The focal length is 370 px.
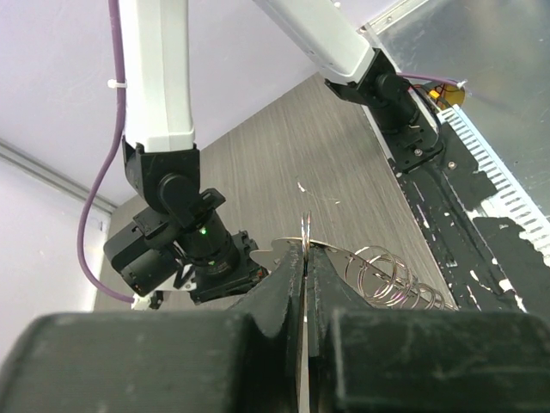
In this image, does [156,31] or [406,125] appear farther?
[406,125]

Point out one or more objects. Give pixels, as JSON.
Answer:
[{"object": "keyring", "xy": [361, 277]}]

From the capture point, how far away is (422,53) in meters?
0.63

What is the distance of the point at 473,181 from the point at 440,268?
12.1 cm

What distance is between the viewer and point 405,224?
48.7 cm

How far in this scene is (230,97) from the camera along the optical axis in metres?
0.85

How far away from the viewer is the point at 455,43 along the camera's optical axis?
1.951 ft

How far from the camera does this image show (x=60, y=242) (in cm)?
90.7

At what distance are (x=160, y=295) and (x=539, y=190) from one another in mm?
482

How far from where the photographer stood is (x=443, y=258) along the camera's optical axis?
1.419 feet

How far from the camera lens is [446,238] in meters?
0.44

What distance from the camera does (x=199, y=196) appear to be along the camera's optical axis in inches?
15.00

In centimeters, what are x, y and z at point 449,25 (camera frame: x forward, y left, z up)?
(62.3, -30.8, 31.8)

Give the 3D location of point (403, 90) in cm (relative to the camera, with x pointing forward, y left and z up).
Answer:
(49.4, -17.7, 15.8)

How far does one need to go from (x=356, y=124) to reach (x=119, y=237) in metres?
0.42

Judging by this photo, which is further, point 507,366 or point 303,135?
point 303,135

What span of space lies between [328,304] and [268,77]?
2.630ft

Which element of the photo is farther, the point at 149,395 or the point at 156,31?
the point at 156,31
